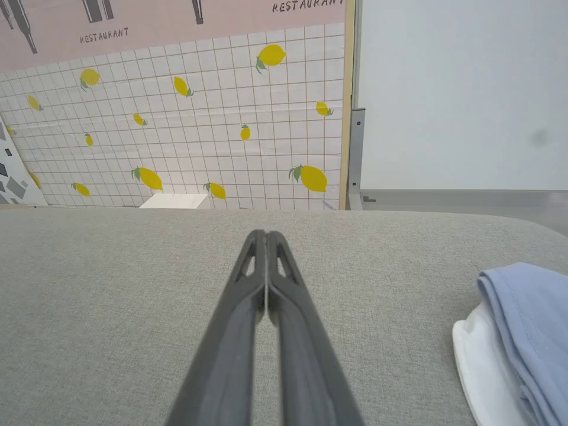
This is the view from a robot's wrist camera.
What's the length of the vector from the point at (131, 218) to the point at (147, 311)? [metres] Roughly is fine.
Roughly 0.24m
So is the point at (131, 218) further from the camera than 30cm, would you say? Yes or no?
Yes
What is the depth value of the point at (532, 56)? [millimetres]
Roughly 845mm
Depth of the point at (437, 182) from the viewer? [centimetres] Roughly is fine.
Roughly 107cm
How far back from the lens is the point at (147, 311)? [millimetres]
Roughly 281mm
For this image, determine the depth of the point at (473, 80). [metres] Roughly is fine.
Roughly 0.89m
